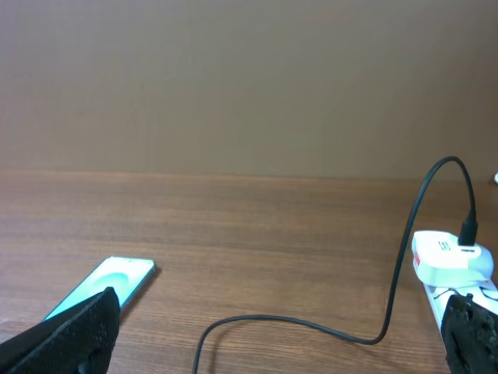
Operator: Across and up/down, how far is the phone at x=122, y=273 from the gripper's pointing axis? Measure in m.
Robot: left by 0.183 m and down by 0.178 m
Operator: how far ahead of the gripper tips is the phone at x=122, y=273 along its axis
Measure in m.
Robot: 0.232 m
